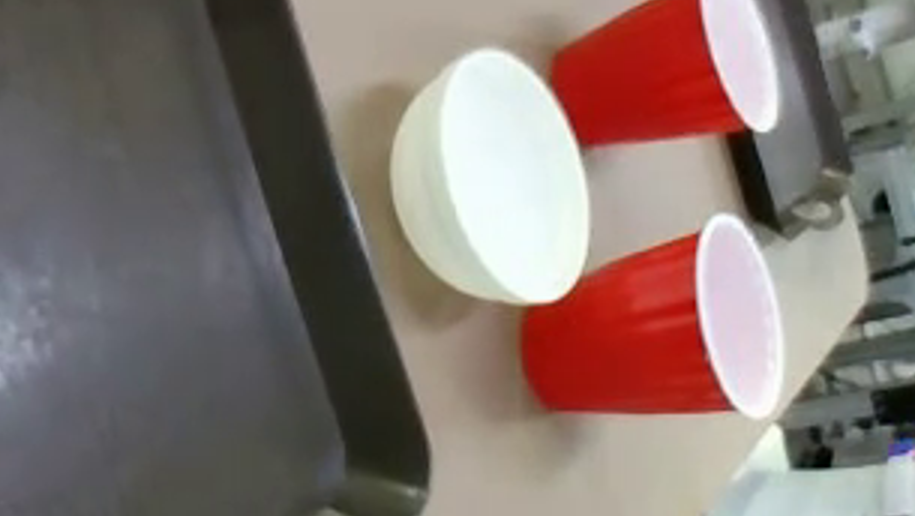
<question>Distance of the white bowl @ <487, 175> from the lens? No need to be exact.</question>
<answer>Somewhere near 47 cm.</answer>
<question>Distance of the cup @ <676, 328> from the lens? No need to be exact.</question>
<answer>Somewhere near 48 cm.</answer>
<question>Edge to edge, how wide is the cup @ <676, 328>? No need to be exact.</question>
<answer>Roughly 8 cm.</answer>
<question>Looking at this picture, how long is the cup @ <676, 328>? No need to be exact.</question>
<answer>13 cm or so.</answer>
